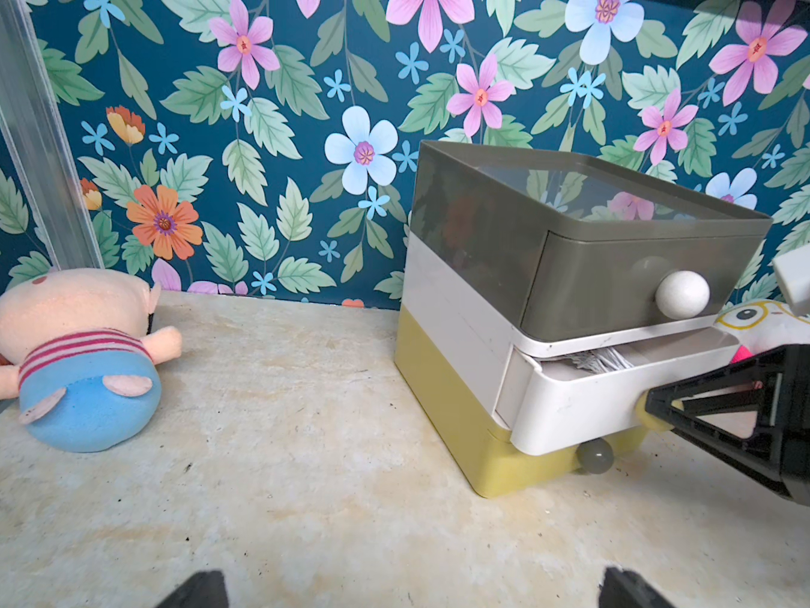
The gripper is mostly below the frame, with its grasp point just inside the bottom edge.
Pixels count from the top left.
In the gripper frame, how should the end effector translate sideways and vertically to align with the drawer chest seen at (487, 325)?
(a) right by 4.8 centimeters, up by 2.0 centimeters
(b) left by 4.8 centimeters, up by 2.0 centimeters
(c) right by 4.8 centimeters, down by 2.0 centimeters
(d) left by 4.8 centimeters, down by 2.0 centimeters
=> (c) right by 4.8 centimeters, down by 2.0 centimeters
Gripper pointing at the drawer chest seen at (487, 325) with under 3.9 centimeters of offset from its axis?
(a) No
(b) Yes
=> (a) No
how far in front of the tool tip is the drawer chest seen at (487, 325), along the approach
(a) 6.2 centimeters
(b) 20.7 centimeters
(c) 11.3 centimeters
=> (b) 20.7 centimeters
